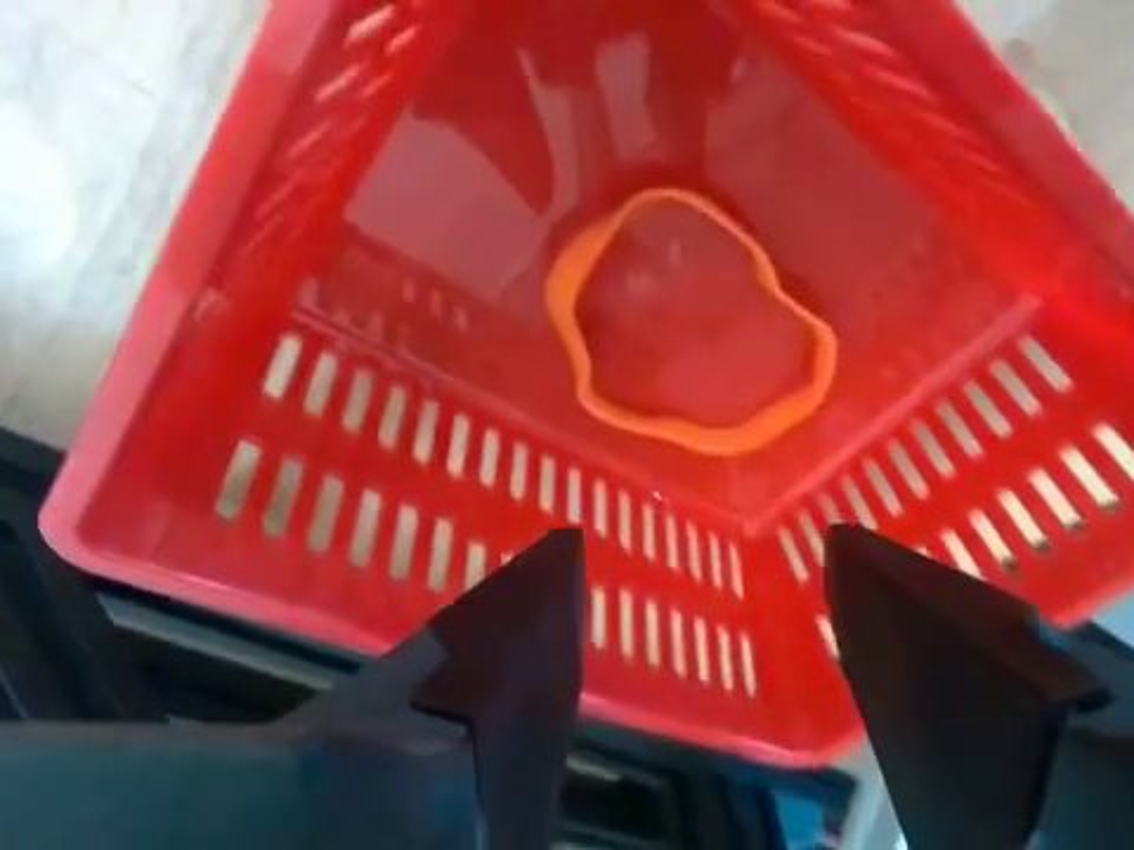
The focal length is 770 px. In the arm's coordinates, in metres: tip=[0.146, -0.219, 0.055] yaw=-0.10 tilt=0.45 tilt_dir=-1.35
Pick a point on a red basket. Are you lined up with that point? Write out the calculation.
Red basket: pixel (343, 437)
Going straight down, the gripper lands at: (635, 319)
Error right in the picture ≈ -0.055 m
Error up in the picture ≈ -0.004 m
Picture right, in the arm's axes = (cos(yaw), sin(yaw)) = (cos(-0.10), sin(-0.10)) = (0.995, -0.100)
Picture up, in the arm's axes = (-sin(yaw), cos(yaw)) = (0.100, 0.995)
Move = error right × picture right + error up × picture up = -0.055 × (0.995, -0.100) + (-0.004) × (0.100, 0.995) = (-0.055, 0.002) m
New position = tip + move = (0.146, -0.219) + (-0.055, 0.002) = (0.091, -0.217) m
Length of the move = √((-0.055)² + 0.002²) = 0.055 m
Lined up (within 0.02 m)? 0.055 ≥ 0.02, so no
